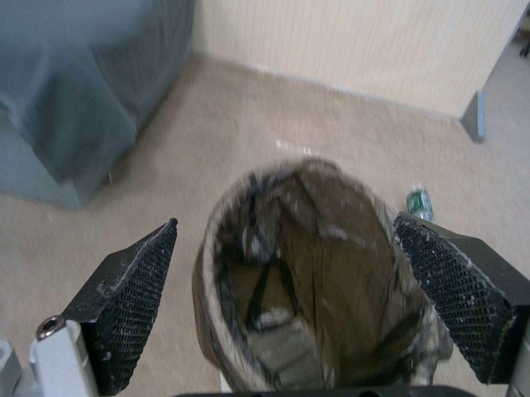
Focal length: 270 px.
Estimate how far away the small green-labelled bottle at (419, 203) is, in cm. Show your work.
True size ≈ 6.0 cm
Edges: (407, 207), (430, 201)
Size in pixels = √((430 − 407)² + (207 − 201)²) = 24 px
Distance = focal length × true size / size in pixels = 270 × 6.0 / 24 = 67.5 cm
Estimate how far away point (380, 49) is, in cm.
105.0
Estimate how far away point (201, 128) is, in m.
0.822
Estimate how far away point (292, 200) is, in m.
0.387
